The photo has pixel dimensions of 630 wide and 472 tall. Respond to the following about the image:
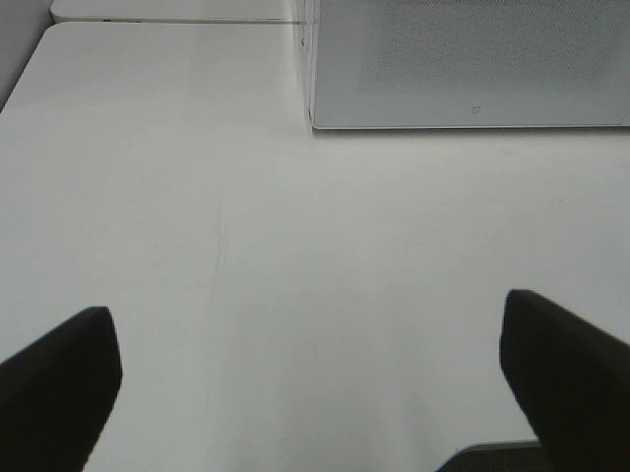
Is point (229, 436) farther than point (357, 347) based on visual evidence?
No

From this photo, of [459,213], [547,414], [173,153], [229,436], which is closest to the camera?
[547,414]

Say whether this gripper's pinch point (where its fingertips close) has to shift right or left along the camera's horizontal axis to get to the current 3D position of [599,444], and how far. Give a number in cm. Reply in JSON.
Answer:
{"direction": "right", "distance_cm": 5.1}

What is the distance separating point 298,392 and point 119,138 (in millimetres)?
344

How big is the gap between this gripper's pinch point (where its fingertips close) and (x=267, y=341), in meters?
0.274

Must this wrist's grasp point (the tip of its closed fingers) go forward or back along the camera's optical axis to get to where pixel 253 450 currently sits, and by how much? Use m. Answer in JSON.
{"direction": "forward", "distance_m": 0.211}

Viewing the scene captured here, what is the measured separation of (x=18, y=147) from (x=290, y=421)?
407 millimetres

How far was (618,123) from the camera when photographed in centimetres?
55.3

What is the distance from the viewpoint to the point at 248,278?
42.1 centimetres

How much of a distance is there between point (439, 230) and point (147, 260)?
0.269 meters

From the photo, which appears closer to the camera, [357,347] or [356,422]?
[356,422]

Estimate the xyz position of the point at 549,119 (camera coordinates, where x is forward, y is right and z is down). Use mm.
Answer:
(543, 262, -106)

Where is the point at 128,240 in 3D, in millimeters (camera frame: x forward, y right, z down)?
(444, -168, 23)

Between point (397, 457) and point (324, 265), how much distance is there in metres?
0.162

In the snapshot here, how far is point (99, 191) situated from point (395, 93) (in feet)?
1.027

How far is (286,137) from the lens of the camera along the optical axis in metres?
0.544

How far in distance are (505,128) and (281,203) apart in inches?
11.01

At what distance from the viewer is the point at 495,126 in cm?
54.7

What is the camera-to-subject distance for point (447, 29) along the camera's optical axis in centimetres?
45.5

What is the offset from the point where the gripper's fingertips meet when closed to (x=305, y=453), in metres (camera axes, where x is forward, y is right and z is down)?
(0.210, -0.005, 0.130)

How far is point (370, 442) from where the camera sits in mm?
337

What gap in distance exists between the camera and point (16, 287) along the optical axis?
409 mm

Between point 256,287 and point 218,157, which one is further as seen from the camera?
point 218,157

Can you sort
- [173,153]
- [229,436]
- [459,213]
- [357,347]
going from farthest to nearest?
[173,153] > [459,213] > [357,347] > [229,436]

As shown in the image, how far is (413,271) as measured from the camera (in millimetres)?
430

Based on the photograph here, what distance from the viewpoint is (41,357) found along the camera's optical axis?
9.2 cm

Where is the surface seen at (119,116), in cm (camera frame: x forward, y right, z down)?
(55.9, -22.1, -11.2)
